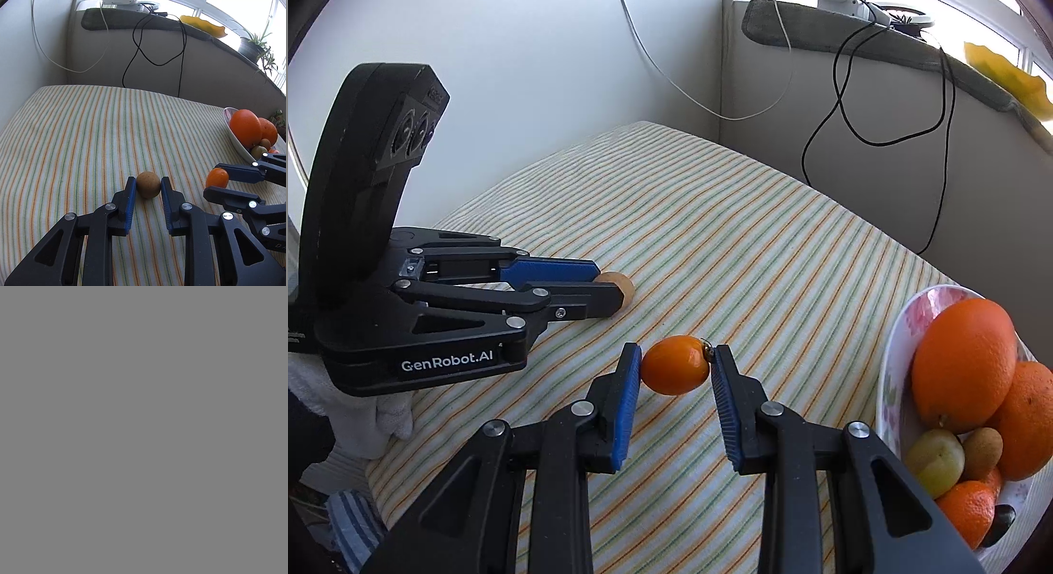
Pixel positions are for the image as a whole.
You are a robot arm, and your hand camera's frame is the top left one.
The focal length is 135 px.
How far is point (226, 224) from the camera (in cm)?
5.8
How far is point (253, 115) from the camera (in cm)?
18.5
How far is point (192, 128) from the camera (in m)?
0.218
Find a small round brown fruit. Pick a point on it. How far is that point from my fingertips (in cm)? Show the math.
Where the fingertips would meet: pixel (148, 181), depth ≈ 13.1 cm
Small round brown fruit: pixel (148, 184), depth ≈ 11.8 cm
Ahead = object depth − fingertip depth = 11.8 − 13.1 = -1.3 cm
Right of the fingertips ≈ 0.0 cm
Down from the fingertips ≈ 0.0 cm
Straight-line distance = √(ahead² + right² + down²) = √((-1.3)² + 0.0² + 0.0²) = 1.3 cm
